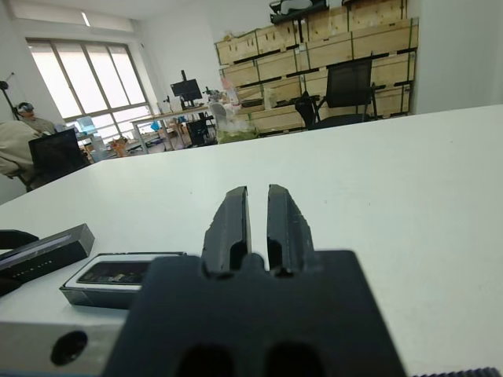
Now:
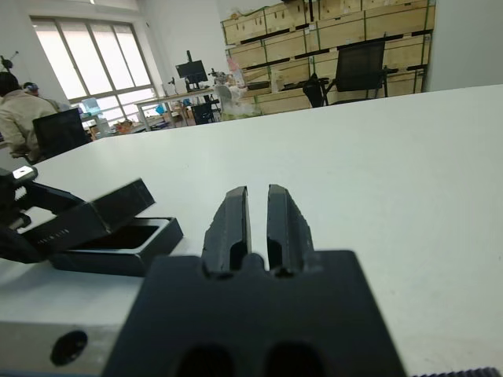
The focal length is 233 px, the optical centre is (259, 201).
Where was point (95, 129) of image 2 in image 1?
[90, 147]
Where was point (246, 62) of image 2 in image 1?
[239, 81]
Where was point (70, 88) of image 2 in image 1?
[65, 107]
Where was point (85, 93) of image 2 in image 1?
[80, 112]
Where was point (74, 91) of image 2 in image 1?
[69, 110]
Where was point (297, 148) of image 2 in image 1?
[293, 174]
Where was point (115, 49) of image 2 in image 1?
[111, 69]
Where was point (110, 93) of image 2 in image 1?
[105, 111]
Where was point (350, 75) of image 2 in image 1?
[339, 91]
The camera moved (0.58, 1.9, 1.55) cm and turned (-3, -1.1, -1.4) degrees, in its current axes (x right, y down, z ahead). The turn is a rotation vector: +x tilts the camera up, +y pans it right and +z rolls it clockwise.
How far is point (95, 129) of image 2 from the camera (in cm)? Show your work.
In image 1: (90, 147)
Lens distortion: small
Without the rotation = (90, 147) rotated by (3, 1.1, 1.4) degrees = (96, 131)
Disparity in y = 131 - 129 = 2 px, too small to triangulate
Depth by eye ≈ 332.4 cm
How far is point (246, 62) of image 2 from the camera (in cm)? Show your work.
In image 1: (239, 81)
Lens distortion: small
Without the rotation = (239, 81) rotated by (3, 1.1, 1.4) degrees = (246, 65)
Disparity in y = 65 - 62 = 3 px, too small to triangulate
Depth by eye ≈ 257.8 cm
